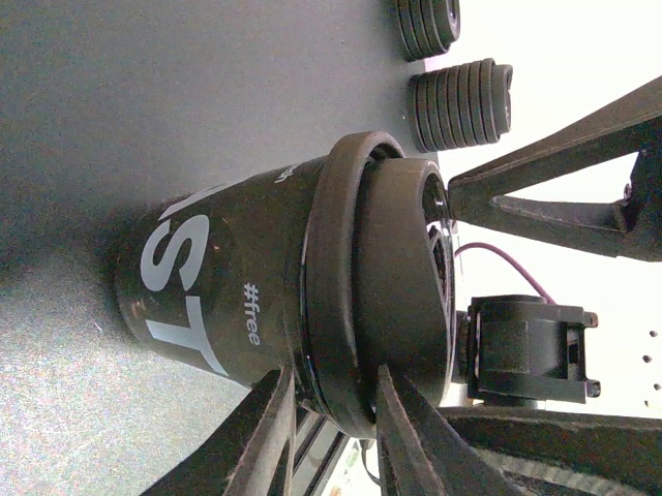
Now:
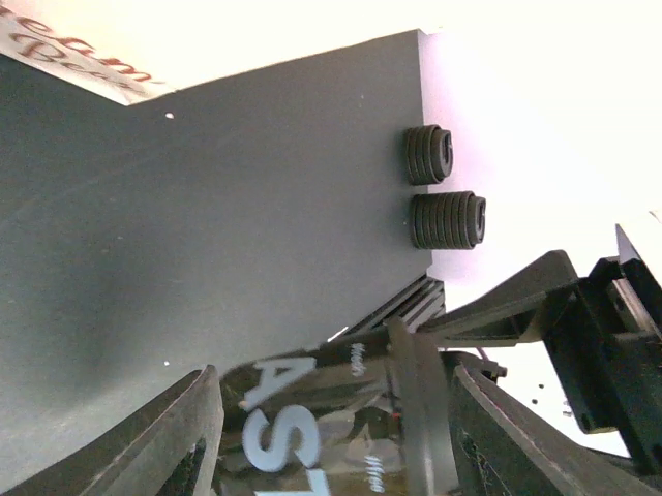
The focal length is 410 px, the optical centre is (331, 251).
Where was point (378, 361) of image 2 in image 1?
moved
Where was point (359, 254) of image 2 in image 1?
hidden
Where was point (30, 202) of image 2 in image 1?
out of view
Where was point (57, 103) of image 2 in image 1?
out of view
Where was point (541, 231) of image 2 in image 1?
[582, 105]
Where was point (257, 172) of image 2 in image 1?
[121, 23]
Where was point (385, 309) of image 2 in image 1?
hidden
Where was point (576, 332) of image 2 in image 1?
out of view
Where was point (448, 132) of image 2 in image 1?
out of view
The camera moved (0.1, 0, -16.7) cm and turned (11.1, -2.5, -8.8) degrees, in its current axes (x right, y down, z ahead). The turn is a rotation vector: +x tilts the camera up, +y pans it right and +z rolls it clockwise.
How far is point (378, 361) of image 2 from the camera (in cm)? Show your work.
Match in image 1: it moved, so can't triangulate
Depth by eye ≈ 16.1 cm
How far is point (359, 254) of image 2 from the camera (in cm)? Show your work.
Match in image 1: hidden, so can't triangulate
Depth by eye ≈ 49.1 cm
